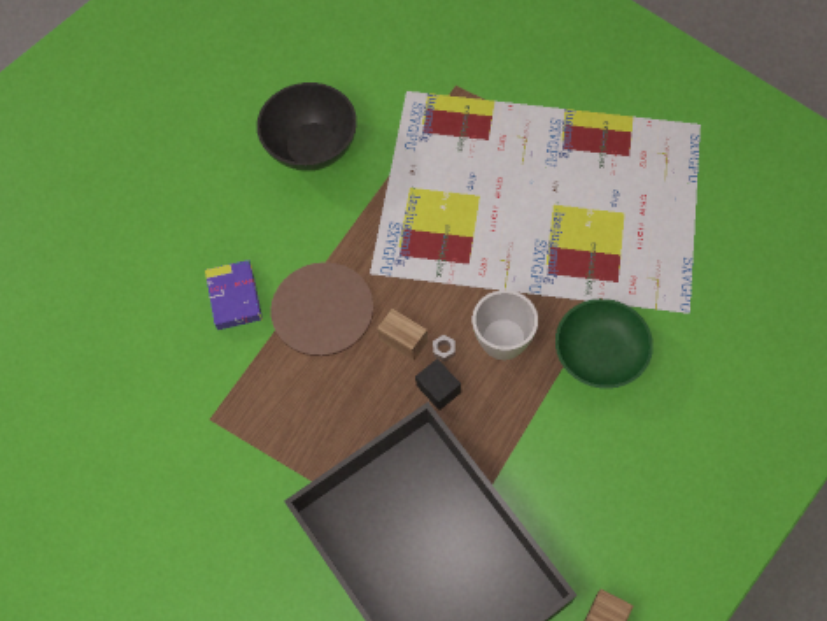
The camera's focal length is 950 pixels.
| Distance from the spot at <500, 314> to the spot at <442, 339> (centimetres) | 5.7 |
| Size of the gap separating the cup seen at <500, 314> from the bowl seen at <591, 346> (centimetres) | 1.9 |
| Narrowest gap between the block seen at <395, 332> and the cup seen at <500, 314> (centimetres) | 4.1 |
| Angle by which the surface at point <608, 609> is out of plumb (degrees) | 90 |
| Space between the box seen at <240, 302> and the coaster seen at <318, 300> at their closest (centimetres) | 0.8 |
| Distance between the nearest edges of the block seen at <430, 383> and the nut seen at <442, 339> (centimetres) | 0.8 |
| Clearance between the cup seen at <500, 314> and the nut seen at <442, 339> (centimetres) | 2.1 |
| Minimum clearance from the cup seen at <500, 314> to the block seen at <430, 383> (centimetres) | 3.6 |
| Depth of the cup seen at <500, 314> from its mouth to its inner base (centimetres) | 3.9 |
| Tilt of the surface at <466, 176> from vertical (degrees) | 90 |
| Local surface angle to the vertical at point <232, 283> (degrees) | 90 |
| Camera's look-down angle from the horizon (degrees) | 64 |
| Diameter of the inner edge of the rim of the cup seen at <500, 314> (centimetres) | 5.1 |
